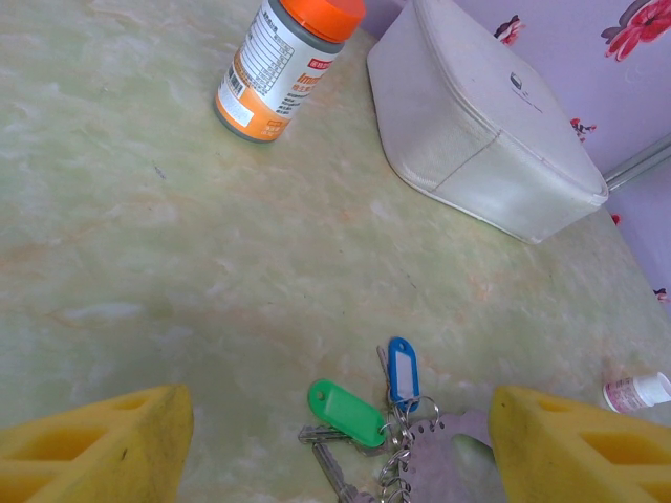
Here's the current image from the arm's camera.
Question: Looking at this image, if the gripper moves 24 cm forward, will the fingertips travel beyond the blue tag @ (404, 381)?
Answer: Yes

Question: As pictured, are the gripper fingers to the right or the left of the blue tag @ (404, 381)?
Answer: Left

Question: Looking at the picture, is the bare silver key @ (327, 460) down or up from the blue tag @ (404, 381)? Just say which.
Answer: Down

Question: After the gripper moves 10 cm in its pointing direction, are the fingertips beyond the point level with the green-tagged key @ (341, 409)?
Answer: Yes

